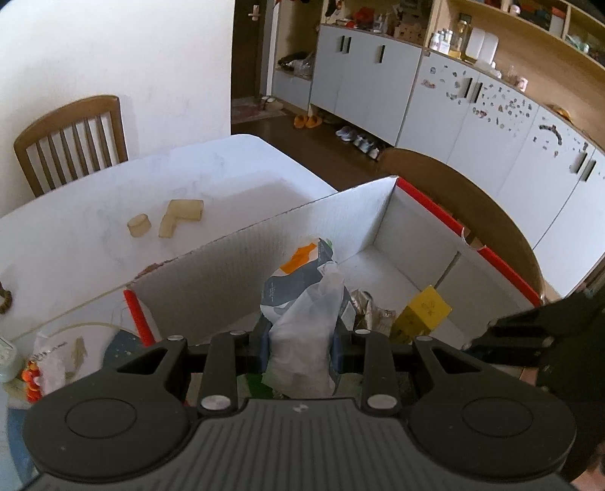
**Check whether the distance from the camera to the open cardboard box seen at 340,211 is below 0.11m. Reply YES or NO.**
NO

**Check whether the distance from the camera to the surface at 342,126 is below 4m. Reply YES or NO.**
YES

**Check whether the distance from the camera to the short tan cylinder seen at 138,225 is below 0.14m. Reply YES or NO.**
NO

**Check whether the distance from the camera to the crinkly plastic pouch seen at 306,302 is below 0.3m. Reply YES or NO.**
YES

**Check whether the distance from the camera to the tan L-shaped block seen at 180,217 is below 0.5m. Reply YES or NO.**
YES

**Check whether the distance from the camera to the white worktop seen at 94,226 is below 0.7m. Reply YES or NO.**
YES

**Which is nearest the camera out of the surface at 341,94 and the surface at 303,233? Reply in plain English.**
Checking the surface at 341,94 against the surface at 303,233, the one with less depth is the surface at 303,233.

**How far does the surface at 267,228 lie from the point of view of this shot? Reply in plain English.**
Looking through the camera, the surface at 267,228 is about 0.220m away.

